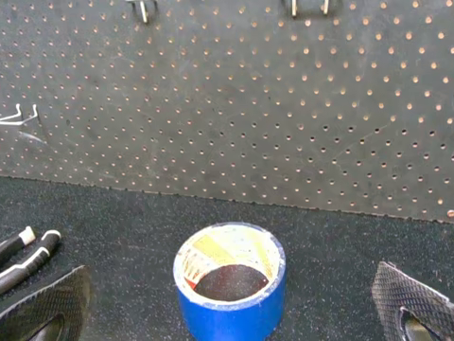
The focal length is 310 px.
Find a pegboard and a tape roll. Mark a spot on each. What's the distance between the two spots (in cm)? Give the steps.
Pegboard: pixel (354, 109), depth: about 31.4 cm
Tape roll: pixel (230, 260), depth: about 30.3 cm
Gap in the image plane: about 19.6 cm
Depth gap = 31.4 - 30.3 = 1.1 cm
Distance = sqrt(gap in the image plane^2 + depth gap^2) = sqrt(19.6^2 + 1.1^2) = 19.6 cm
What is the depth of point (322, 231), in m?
0.341
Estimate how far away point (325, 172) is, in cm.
35.1
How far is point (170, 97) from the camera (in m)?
0.358
